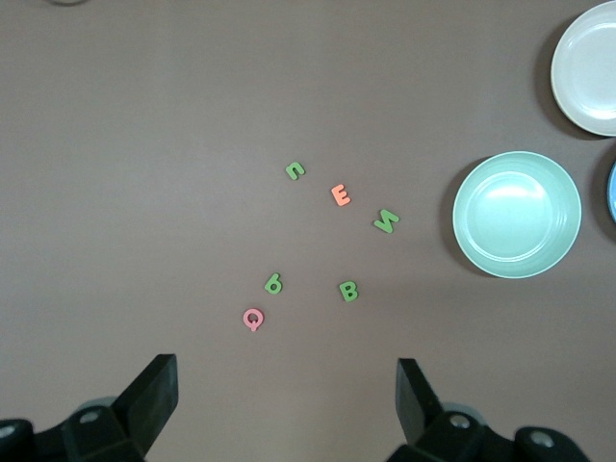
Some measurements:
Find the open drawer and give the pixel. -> Open drawer not found.
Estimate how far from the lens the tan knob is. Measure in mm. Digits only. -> Not found.
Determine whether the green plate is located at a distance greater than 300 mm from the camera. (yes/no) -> Yes.
